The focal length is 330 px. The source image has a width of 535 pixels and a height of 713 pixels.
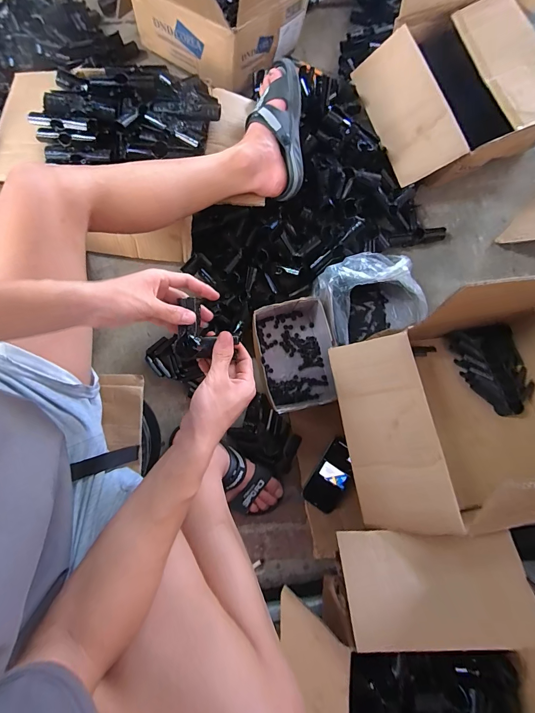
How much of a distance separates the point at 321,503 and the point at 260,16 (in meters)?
1.020

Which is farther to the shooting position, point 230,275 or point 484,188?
point 484,188

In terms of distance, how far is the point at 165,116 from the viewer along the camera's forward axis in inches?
23.26

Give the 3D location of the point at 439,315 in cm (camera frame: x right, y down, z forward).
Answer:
(26.0, -7.2, 54.5)

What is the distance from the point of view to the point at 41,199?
0.418 m

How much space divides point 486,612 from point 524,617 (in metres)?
0.049

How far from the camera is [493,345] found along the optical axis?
73.3cm

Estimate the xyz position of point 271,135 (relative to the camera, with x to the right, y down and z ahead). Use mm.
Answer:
(2, -423, 584)

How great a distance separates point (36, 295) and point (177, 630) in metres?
0.387

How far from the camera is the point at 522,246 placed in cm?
86.2

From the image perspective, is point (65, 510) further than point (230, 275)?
No

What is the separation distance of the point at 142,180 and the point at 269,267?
30.0cm

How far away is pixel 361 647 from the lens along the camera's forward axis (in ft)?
1.624

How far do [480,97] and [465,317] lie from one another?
558mm

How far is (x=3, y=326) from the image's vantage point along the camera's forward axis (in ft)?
1.109

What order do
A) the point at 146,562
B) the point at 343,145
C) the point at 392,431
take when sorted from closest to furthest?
the point at 146,562 → the point at 392,431 → the point at 343,145

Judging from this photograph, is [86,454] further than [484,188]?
No

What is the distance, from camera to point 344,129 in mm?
639

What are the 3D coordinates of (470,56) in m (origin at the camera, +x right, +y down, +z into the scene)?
(0.432, -0.658, 0.707)

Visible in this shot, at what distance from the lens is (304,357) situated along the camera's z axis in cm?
75.1

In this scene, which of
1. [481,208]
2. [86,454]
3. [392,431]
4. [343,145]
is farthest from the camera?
[481,208]

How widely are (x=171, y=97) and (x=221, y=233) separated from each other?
0.965 ft

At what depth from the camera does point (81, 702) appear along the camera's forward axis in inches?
9.89
